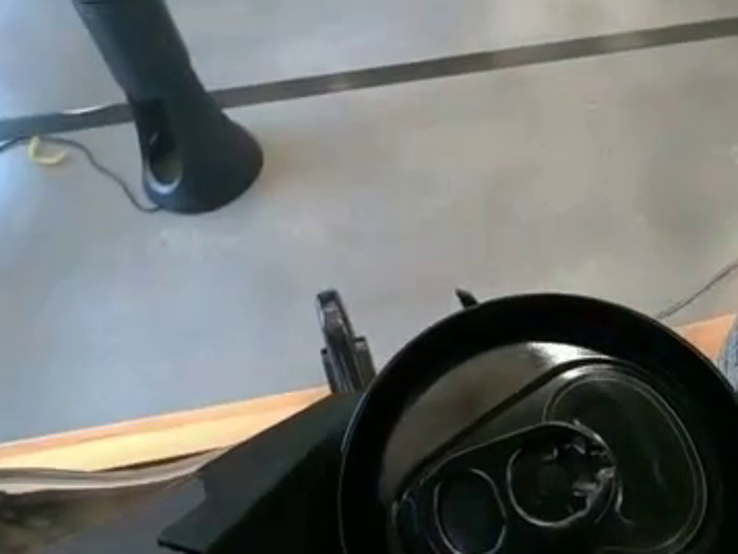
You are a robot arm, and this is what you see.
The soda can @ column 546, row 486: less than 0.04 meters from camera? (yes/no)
no
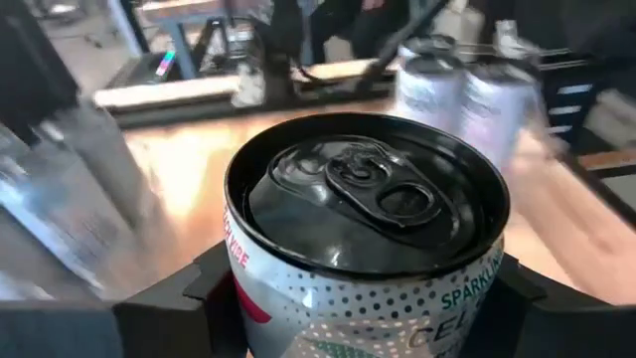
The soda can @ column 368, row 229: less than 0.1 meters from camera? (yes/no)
yes
